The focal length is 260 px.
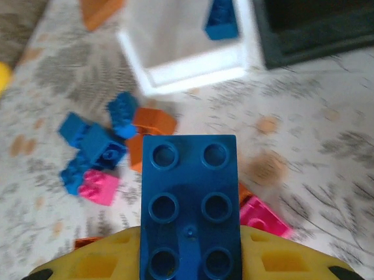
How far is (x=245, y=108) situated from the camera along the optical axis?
234 mm

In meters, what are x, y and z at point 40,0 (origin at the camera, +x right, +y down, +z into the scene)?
(-0.358, -0.341, 0.621)

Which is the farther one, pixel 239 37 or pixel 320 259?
pixel 239 37

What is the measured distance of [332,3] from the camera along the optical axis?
0.223 meters

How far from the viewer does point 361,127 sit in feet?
0.599

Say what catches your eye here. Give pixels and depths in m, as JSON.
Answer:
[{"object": "dark blue brick", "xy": [190, 208], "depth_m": 0.083}]

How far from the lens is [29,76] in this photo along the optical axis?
48.1 cm

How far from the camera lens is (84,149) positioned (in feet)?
0.905

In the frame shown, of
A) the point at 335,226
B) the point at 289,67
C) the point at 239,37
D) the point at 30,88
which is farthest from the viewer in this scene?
the point at 30,88

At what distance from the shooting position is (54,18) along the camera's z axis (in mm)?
520

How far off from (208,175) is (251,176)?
133 mm

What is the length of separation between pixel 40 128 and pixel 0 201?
125 mm

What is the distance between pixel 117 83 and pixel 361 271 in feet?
1.034

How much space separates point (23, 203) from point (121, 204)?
183mm

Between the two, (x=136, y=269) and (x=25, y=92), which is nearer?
(x=136, y=269)

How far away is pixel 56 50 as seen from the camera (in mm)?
465

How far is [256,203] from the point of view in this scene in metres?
0.178

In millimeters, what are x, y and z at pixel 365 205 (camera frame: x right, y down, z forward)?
(117, 43, 165)
